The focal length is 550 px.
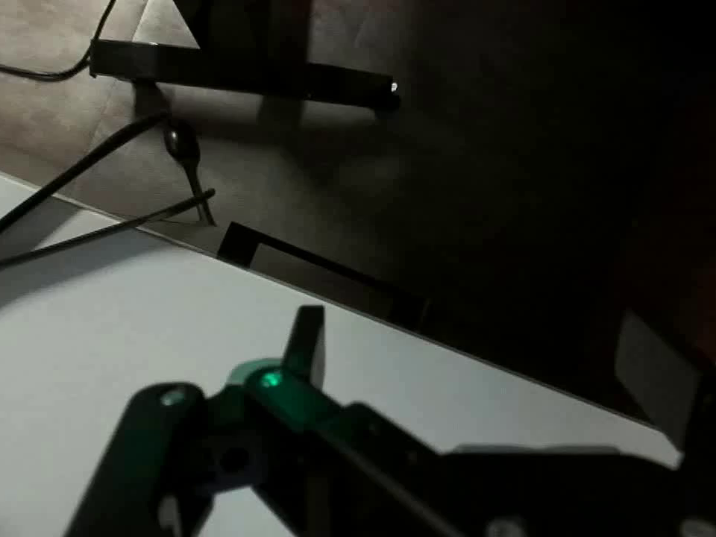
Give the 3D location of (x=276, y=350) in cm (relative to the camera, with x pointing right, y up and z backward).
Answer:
(-6.7, -6.8, -45.3)

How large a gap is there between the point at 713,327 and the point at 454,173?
654 mm

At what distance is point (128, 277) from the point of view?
1.441 feet

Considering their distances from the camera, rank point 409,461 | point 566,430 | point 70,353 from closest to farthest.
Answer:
1. point 409,461
2. point 70,353
3. point 566,430

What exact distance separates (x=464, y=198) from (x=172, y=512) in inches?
52.54

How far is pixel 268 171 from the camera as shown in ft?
4.32

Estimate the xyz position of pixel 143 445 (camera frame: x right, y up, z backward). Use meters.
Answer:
(-0.037, -0.030, -0.094)

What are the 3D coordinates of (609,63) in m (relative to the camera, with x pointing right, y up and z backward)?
(0.634, 0.516, -1.371)

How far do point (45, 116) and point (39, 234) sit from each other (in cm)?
99.4

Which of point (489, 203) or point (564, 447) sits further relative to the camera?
point (489, 203)

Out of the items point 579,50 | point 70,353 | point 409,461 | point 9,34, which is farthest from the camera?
point 579,50

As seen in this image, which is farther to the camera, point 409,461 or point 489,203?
point 489,203

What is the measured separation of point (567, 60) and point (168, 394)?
148.4 centimetres

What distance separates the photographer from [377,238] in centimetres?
135.9

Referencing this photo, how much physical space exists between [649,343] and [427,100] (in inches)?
50.38

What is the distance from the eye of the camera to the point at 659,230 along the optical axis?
1.24 metres

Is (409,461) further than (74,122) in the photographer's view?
No

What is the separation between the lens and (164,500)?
84 millimetres

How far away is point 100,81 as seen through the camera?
4.147 ft

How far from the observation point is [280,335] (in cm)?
45.3

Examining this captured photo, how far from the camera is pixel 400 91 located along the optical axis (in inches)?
52.60

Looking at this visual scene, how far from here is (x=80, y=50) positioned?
125.4 centimetres

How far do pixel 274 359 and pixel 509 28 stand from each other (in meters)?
1.21
